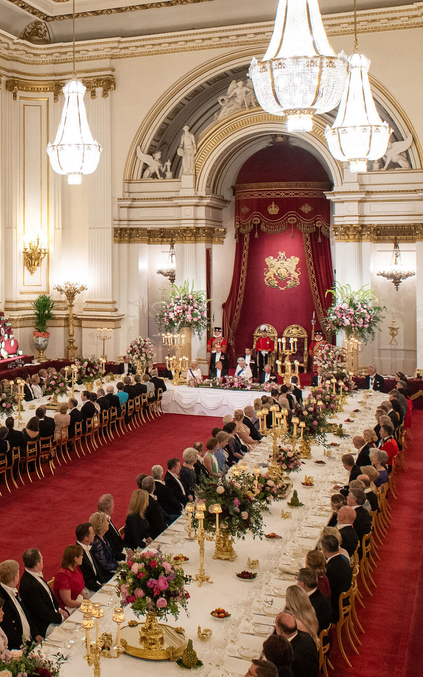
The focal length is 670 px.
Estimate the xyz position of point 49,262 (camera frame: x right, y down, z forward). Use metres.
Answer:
(-5.10, -2.37, 21.08)

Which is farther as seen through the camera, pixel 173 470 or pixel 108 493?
pixel 108 493

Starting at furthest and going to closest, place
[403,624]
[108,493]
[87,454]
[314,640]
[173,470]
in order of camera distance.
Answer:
[87,454] → [108,493] → [173,470] → [403,624] → [314,640]

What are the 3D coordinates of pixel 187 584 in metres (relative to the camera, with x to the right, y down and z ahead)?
(-0.22, 2.24, 6.10)

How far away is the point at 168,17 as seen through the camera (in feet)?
64.2

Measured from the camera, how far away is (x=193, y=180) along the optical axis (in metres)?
19.9

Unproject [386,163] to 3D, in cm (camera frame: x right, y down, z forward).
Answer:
(461, -461, 1761)

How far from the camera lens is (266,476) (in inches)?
304

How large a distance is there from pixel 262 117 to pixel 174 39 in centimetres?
349

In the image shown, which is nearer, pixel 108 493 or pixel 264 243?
pixel 108 493

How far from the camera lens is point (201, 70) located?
63.9 ft

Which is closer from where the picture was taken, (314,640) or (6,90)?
(314,640)

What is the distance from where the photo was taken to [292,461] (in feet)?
29.4

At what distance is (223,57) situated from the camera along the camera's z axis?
1911 cm

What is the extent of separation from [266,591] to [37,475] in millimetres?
6663

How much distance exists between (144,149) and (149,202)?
1597mm

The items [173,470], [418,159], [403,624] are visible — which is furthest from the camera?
[418,159]

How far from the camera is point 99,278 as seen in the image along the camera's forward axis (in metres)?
20.6

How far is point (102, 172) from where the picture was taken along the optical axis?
811 inches

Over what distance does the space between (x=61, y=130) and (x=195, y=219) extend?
8.93m

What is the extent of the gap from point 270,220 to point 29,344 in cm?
846

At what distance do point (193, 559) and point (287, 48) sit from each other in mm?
5042

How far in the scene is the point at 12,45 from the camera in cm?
1995
